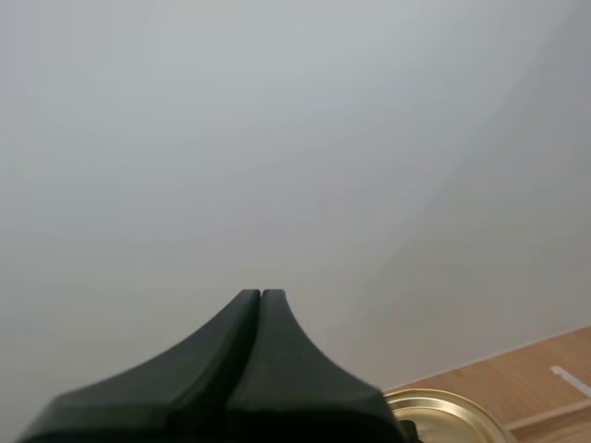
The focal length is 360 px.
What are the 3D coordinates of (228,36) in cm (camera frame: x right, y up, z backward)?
(-8.4, 21.0, -40.6)

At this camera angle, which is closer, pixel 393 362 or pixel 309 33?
pixel 309 33

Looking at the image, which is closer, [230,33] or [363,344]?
[230,33]

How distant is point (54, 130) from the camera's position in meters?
0.414

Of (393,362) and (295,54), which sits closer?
(295,54)

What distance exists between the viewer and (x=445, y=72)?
0.448 metres

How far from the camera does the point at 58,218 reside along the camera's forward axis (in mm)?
464

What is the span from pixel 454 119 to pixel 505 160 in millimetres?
99

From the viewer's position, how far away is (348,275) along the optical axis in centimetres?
53.6

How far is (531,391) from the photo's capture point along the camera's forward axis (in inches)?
16.72

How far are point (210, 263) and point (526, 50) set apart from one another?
0.505 meters

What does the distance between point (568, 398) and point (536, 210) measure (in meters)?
0.253

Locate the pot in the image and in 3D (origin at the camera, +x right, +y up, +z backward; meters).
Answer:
[443,415], at (0.157, -0.217, -0.395)

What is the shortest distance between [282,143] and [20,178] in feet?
1.061

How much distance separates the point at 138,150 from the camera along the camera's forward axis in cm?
44.0

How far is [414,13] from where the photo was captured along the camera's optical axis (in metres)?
0.423

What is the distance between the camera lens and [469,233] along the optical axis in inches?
20.73

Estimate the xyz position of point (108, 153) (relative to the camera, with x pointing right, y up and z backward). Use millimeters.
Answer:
(-237, 82, -437)
